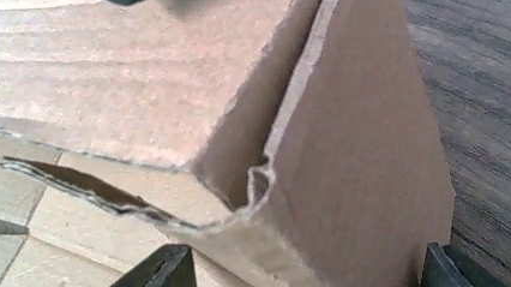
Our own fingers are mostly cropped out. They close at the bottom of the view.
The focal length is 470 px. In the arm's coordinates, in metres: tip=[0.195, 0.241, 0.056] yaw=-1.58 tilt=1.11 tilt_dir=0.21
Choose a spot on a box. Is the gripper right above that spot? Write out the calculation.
Box: pixel (260, 85)
Going straight down, the gripper lands at: (307, 273)
Error right in the image ≈ 0.017 m (as if seen from straight overhead; perspective puts the point's pixel left of the landing spot)
Error up in the image ≈ 0.005 m
Image right, in the arm's axes = (cos(yaw), sin(yaw)) = (cos(-1.58), sin(-1.58)) = (-0.009, -1.000)
Image up, in the arm's axes = (-sin(yaw), cos(yaw)) = (1.000, -0.009)
Move = error right × image right + error up × image up = 0.017 × (-0.009, -1.000) + 0.005 × (1.000, -0.009) = (0.005, -0.017) m
Goal = tip + move = (0.195, 0.241) + (0.005, -0.017) = (0.200, 0.224) m
Distance to move = √(0.005² + (-0.017)²) = 0.018 m
Lined up (within 0.02 m)? 0.018 < 0.02, so yes
